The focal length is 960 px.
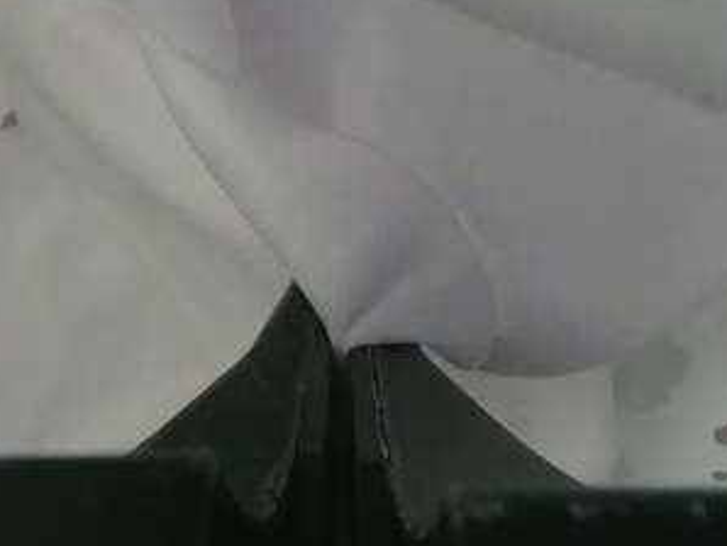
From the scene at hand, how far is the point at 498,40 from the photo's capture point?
224 mm

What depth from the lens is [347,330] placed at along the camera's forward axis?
0.117 m

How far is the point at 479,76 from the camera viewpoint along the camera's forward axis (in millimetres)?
218

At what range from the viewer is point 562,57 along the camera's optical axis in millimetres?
222

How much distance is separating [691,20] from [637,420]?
0.107m

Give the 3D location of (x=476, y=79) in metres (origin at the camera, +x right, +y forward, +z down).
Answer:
(0.026, 0.218, -0.045)

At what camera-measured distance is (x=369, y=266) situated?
0.136 meters

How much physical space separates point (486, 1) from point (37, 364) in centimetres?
18.6

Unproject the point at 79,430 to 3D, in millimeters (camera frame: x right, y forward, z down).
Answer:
(-92, 314, 50)

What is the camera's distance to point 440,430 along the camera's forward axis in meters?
0.087

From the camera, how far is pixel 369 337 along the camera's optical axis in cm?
11.4

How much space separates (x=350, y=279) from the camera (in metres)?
0.132

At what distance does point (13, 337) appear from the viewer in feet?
1.036

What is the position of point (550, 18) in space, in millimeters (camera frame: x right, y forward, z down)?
(46, 232, -63)
